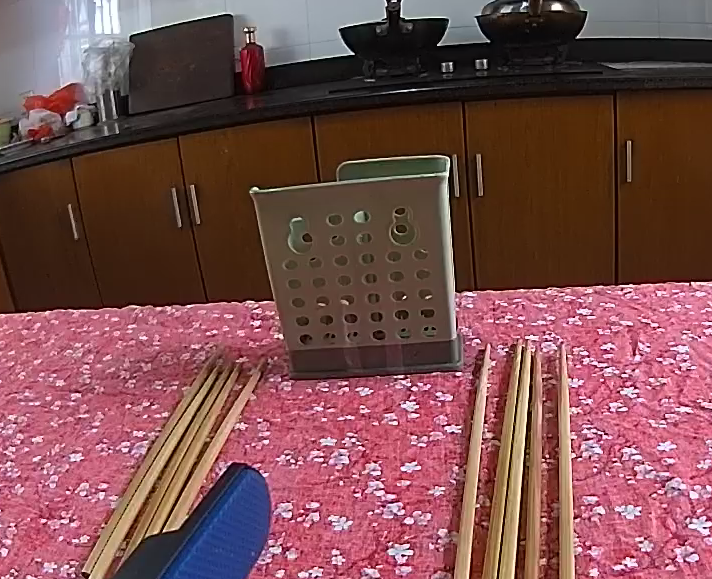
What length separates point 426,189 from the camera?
39.9 centimetres

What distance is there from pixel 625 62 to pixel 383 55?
0.87 m

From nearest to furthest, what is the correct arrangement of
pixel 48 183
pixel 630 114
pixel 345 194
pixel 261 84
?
pixel 345 194
pixel 630 114
pixel 48 183
pixel 261 84

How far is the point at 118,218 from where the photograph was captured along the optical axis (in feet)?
5.77

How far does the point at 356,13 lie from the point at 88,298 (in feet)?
4.23

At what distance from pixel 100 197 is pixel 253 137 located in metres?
0.53

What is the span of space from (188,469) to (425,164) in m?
0.27

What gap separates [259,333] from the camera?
56.3 centimetres

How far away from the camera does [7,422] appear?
465 mm

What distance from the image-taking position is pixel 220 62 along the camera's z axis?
81.23 inches

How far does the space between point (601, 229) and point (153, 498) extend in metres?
1.46

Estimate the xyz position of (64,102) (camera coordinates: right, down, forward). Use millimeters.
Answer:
(-1201, -707, 2187)

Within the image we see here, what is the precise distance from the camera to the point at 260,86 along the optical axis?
206.6cm

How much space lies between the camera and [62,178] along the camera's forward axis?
1.75 meters

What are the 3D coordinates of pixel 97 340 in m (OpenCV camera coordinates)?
(-0.271, 0.050, 0.599)

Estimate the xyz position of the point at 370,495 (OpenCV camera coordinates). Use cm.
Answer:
(0.4, 11.4, 33.3)

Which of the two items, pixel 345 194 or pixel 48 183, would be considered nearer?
pixel 345 194

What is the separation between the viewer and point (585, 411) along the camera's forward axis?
0.37 m

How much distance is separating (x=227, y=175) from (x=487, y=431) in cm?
141.3

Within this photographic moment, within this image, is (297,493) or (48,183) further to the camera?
(48,183)

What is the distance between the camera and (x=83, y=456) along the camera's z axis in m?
0.41

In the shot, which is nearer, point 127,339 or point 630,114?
point 127,339

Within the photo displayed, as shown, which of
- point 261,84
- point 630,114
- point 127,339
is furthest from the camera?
point 261,84
